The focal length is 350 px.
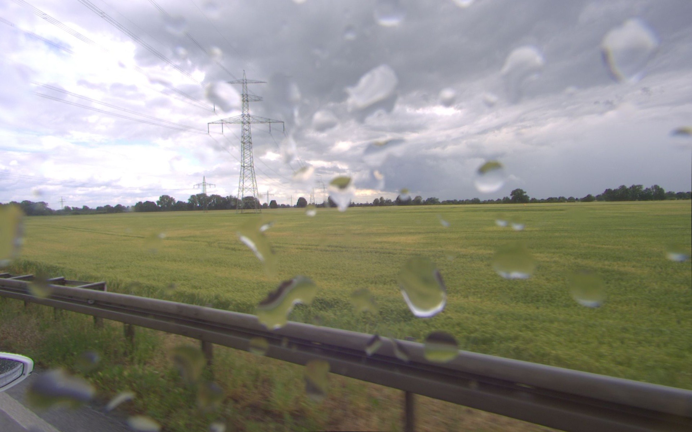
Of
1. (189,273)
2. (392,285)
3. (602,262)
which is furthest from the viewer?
(602,262)

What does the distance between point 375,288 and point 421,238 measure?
18116 millimetres

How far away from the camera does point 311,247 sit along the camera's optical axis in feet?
76.8

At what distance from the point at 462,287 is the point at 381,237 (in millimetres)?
18235

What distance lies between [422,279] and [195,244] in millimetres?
19633

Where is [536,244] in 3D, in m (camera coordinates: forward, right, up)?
(23.19, 12.44, -1.37)

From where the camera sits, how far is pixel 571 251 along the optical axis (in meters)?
19.5

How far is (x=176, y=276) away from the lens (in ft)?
42.4

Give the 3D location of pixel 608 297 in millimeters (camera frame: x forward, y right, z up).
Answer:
(9819, 7286, -1992)

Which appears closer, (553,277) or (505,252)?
(553,277)

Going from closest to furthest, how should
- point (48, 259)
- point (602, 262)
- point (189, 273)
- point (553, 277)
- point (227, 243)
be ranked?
point (553, 277)
point (189, 273)
point (602, 262)
point (48, 259)
point (227, 243)

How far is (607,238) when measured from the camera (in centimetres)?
2617

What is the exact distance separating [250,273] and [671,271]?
53.2 ft

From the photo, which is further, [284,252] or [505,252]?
[284,252]

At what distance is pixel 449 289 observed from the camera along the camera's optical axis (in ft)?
36.0

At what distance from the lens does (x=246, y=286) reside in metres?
11.0

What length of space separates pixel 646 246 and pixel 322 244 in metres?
20.1

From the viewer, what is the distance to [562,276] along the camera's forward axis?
12.4 meters

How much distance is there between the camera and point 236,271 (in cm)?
1469

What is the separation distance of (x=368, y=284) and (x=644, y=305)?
7408 mm

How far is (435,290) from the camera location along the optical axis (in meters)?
11.0

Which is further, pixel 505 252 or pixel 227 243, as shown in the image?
pixel 227 243

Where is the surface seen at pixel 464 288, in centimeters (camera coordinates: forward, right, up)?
(1109, 369, -198)
